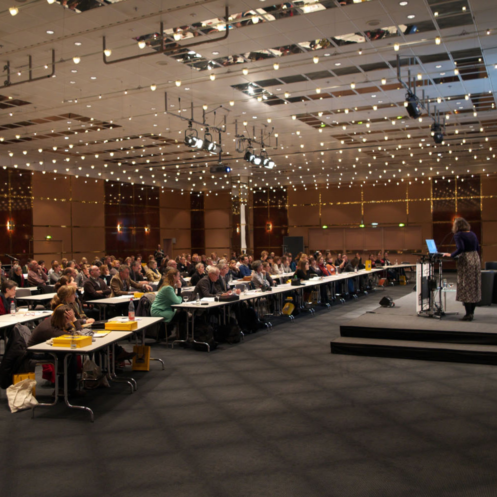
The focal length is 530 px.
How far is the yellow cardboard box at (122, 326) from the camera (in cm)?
678.5
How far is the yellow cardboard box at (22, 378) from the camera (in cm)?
604.7
